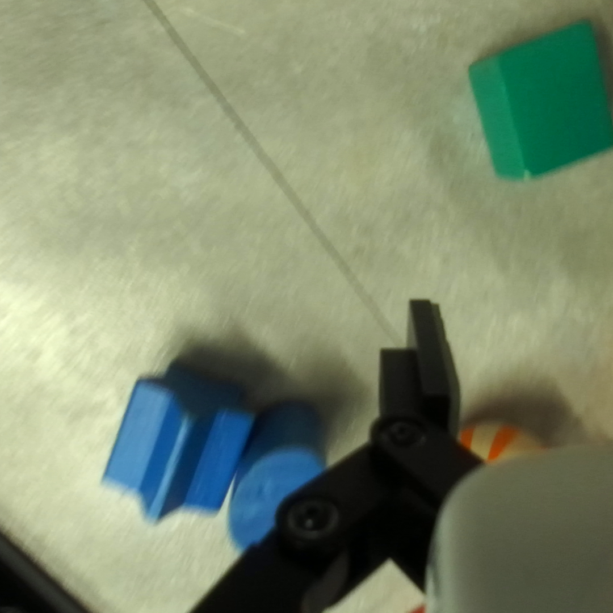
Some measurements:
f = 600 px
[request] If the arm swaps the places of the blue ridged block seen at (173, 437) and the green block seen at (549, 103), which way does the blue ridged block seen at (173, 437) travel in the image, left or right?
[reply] Right
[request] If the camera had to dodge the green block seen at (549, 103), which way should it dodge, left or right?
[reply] Left
